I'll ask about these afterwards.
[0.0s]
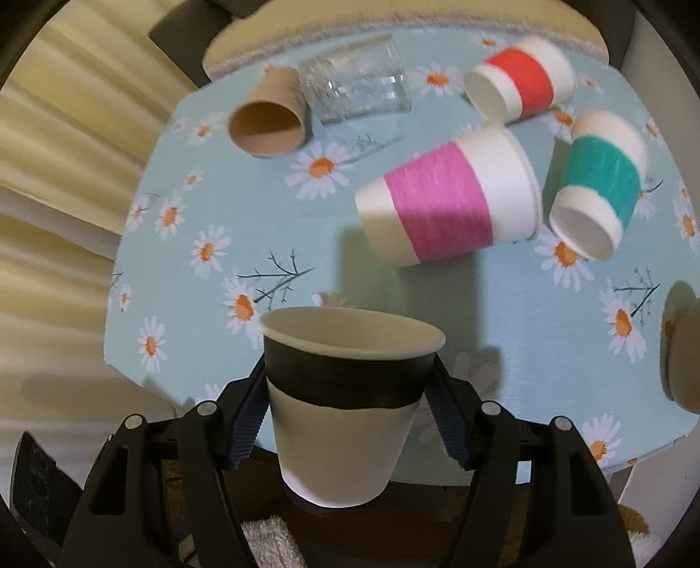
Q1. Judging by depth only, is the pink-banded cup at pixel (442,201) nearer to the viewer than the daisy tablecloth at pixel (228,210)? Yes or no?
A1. yes

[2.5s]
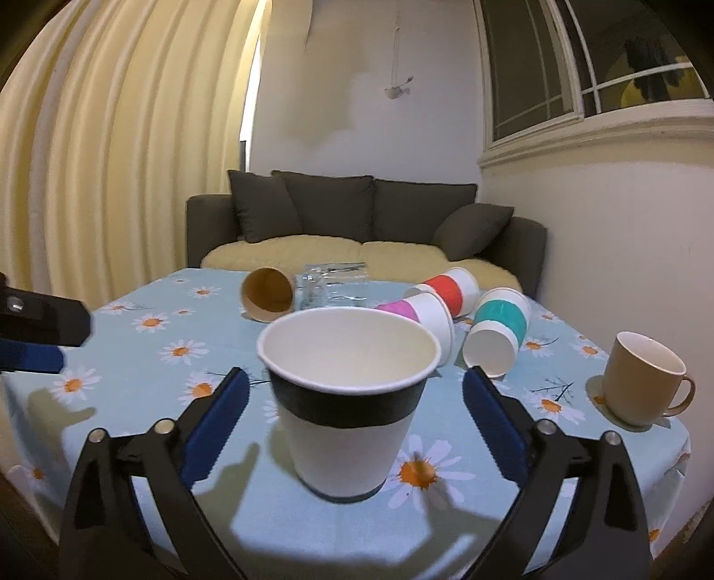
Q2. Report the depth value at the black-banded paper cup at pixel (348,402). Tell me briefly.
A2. Roughly 3.2in.

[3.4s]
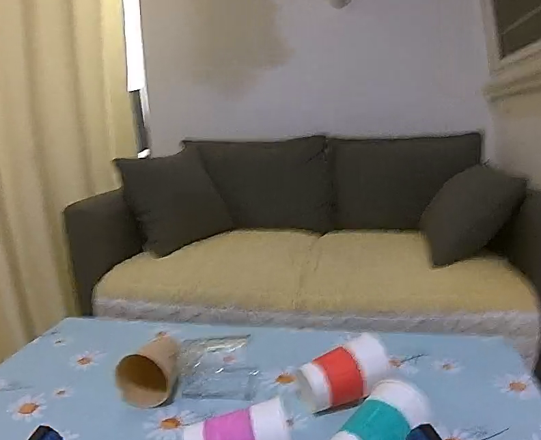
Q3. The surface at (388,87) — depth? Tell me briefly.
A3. Around 58.0in.

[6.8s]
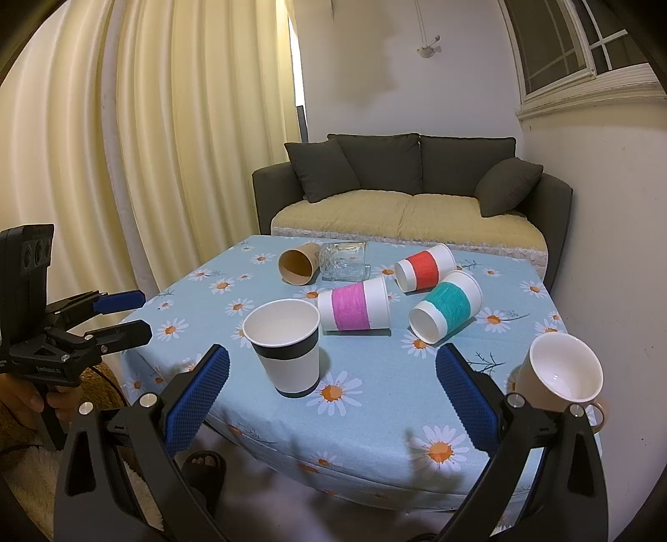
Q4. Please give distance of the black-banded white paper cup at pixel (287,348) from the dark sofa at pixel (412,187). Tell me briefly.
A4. Just about 50.4in.

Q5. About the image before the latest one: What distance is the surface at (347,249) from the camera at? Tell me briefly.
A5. 46.4in, roughly.

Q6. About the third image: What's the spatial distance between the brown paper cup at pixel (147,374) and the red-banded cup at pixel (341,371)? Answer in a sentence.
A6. It comes to 9.2in.

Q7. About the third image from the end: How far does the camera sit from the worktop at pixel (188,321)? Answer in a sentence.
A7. The camera is 12.0in from the worktop at pixel (188,321).

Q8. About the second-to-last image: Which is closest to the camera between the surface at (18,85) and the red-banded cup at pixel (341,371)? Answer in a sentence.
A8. It's the red-banded cup at pixel (341,371).

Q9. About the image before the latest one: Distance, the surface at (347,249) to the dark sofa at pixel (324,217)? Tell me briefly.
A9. Roughly 10.8in in a straight line.

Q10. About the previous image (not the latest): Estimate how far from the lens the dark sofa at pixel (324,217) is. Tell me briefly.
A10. 56.5in, roughly.

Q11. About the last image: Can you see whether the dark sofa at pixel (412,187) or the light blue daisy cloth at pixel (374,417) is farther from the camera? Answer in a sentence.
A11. The dark sofa, it's more distant.

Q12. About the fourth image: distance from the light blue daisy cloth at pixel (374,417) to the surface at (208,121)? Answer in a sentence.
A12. It's about 51.4in.

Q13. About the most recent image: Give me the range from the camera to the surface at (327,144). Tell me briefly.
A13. Close to 48.4in.

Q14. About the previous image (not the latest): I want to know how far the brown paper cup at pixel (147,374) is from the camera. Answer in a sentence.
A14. The depth is 18.5in.

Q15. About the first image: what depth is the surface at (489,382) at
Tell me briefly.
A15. Around 5.8in.

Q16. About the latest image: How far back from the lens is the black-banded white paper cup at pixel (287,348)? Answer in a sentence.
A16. It's about 8.3in away.

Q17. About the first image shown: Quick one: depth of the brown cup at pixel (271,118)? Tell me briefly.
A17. 8.4in or so.

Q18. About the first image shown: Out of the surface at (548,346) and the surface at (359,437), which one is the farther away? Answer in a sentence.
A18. The surface at (548,346) is the farther one.

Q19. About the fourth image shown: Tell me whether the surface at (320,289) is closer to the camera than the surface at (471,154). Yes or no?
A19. yes

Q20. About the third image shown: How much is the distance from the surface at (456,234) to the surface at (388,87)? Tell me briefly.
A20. Close to 27.9in.

